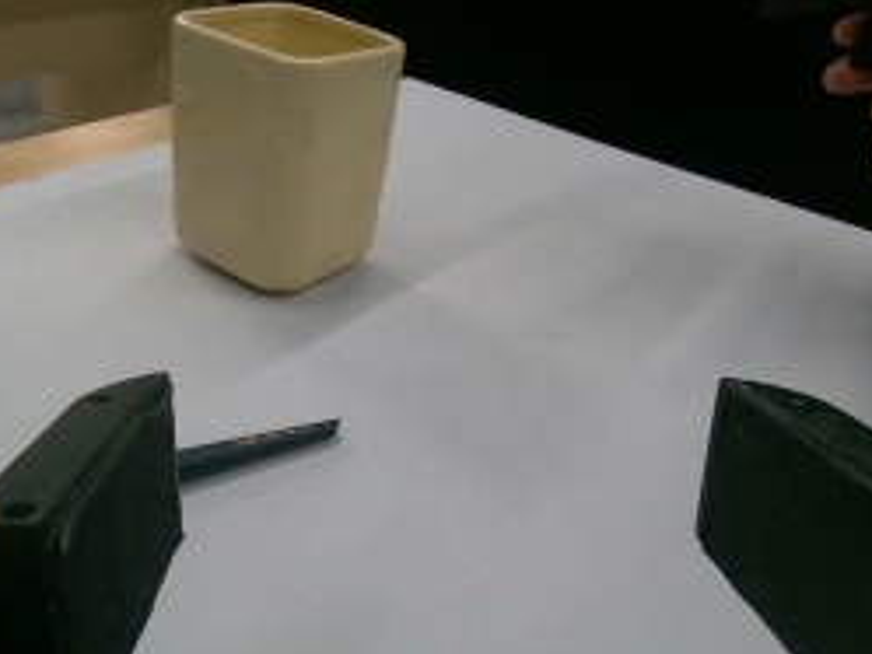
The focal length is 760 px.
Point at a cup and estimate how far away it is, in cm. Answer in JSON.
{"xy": [285, 71], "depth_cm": 29.9}
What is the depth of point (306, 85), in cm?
30.3
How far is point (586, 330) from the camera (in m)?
0.39
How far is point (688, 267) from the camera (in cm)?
45.9
